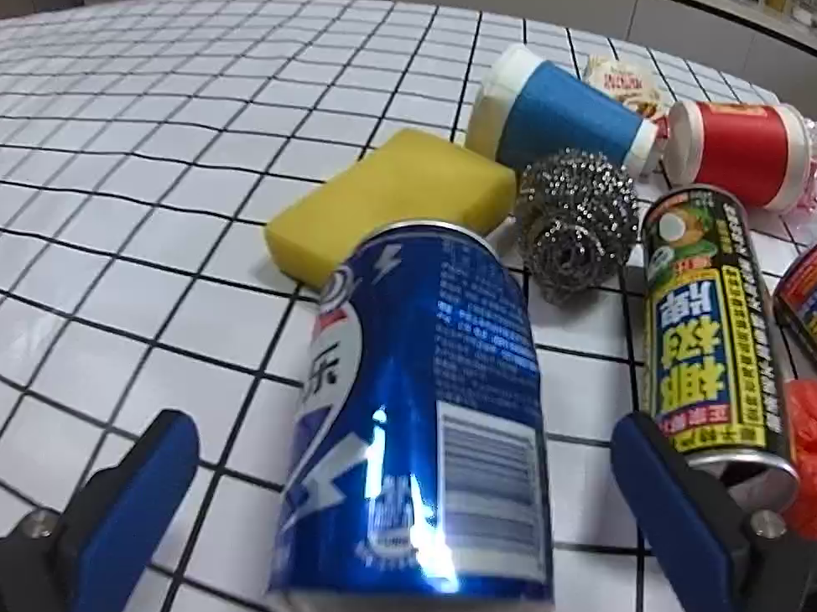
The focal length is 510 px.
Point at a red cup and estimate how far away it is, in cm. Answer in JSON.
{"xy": [751, 151], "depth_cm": 23.6}
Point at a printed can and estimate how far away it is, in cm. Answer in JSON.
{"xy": [412, 533], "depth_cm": 8.2}
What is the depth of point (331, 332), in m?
0.12
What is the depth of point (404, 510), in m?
0.09
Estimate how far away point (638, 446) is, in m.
0.10
